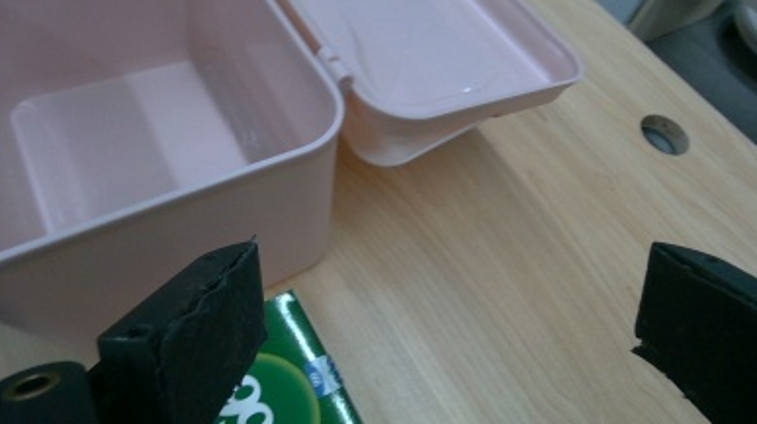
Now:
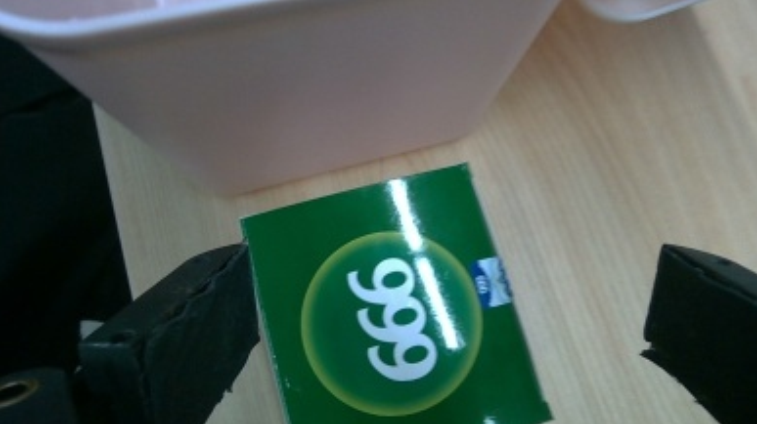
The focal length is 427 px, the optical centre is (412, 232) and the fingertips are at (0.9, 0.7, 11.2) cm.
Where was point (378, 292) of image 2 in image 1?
[231, 406]
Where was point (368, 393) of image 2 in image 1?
out of view
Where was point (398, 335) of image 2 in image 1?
out of view
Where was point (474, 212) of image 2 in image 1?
[302, 324]
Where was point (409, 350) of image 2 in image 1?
out of view
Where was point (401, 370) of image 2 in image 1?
out of view
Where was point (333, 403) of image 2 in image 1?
out of view
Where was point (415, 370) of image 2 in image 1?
out of view
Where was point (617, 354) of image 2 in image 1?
[483, 412]
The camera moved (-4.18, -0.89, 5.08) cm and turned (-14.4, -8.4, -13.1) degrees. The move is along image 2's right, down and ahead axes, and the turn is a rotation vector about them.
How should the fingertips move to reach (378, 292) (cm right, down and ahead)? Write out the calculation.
Match in image 1: (231, 406)
Lens distortion: small
Without the rotation = (231, 406) rotated by (14.4, 8.4, 13.1) degrees = (289, 252)
Disparity in x = 289 - 378 = -89 px
Pixels from centre = 289 - 412 = -123 px
Depth = (focal length × move right - pixels from centre × move ahead) / disparity = (427 × (-4.18) - (-123) × 5.08) / (-89) = (-1784.86 - (-624.84)) / (-89) = -1160.02 / (-89) = 13.0 cm
Right of the camera = (x - centre x) × depth / focal length = (378 - 412) × 13.0 / 427 = -1.0 cm
Down from the camera = (y - centre y) × depth / focal length = (292 - 232) × 13.0 / 427 = 1.8 cm
Offset = (right, down, depth) - fingertips = (-1.0, 1.8, 13.0) - (0.9, 0.7, 11.2) = (-1.9, 1.1, 1.8) cm
If I closed now, would that point be between the fingertips? maybe
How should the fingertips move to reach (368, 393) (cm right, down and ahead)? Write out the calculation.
Match in image 1: out of view, so can't triangulate
Estimated depth ≈ 12.5 cm
Right of the camera = (x - centre x) × depth / focal length = (368 - 412) × 12.5 / 427 = -1.3 cm
Down from the camera = (y - centre y) × depth / focal length = (393 - 232) × 12.5 / 427 = 4.7 cm
Offset = (right, down, depth) - fingertips = (-1.3, 4.7, 12.5) - (0.9, 0.7, 11.2) = (-2.2, 4.0, 1.3) cm
If I closed now, would that point be between the fingertips? no
